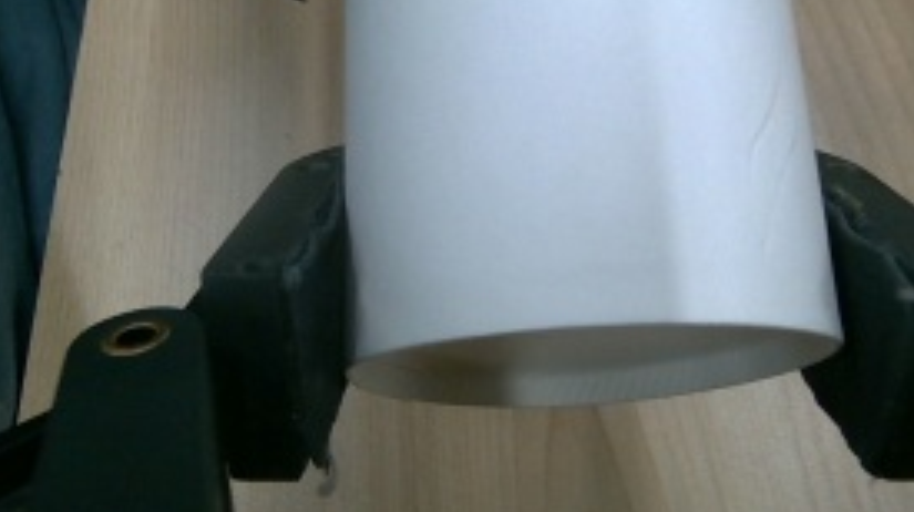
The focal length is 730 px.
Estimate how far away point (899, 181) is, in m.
0.174
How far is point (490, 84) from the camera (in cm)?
6.9
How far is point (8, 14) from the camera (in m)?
0.237
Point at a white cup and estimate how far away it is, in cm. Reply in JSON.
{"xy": [570, 61], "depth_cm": 6.8}
